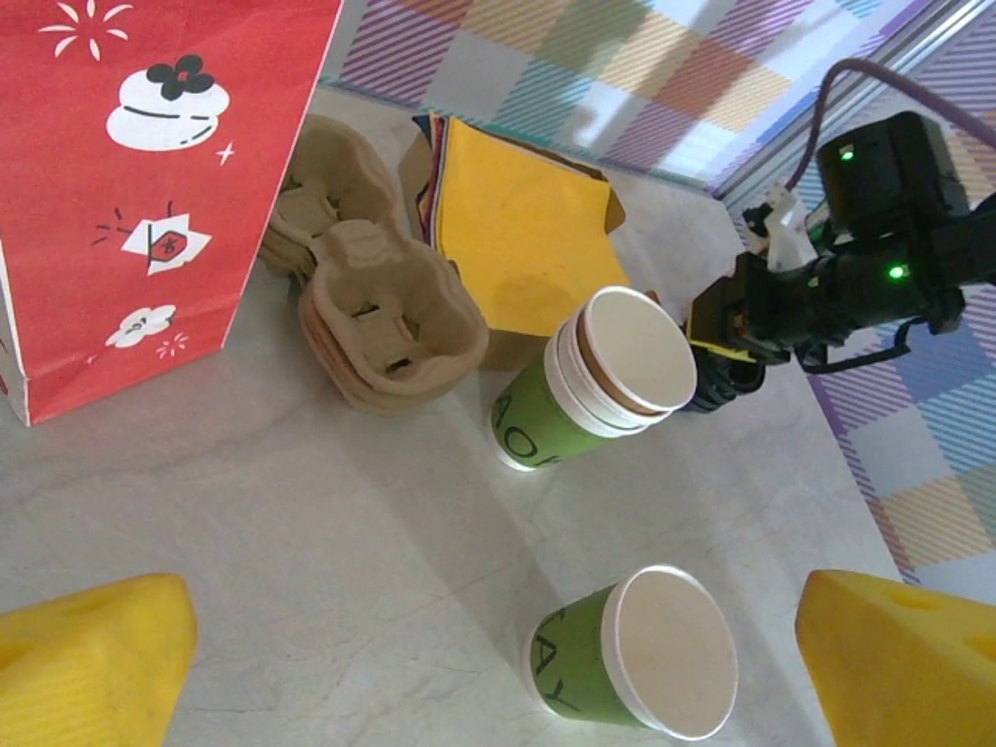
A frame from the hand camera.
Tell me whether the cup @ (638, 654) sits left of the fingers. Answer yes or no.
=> No
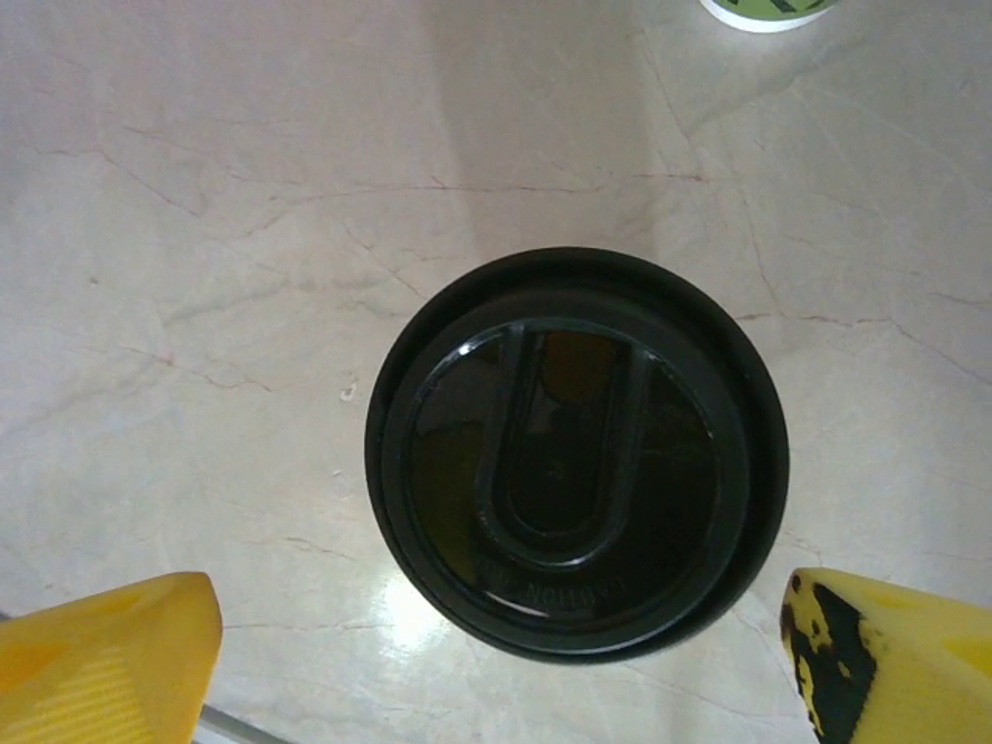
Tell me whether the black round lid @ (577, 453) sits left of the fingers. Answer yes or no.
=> No
